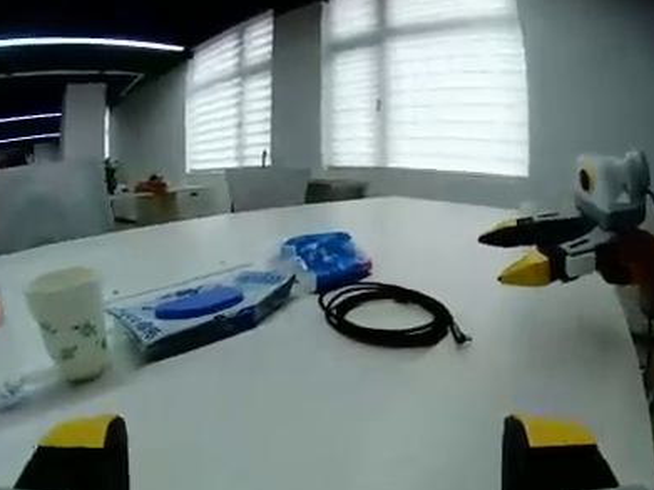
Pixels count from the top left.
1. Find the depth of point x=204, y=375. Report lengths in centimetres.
Around 26.0 cm.
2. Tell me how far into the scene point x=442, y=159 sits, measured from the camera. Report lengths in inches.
Around 93.6 in.
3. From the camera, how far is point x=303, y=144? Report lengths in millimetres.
Around 3072 mm.
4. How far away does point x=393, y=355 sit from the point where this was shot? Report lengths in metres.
Around 0.297 m.
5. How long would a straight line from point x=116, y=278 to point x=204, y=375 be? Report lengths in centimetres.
Around 34.1 cm.
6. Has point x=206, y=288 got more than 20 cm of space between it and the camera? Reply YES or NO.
YES.
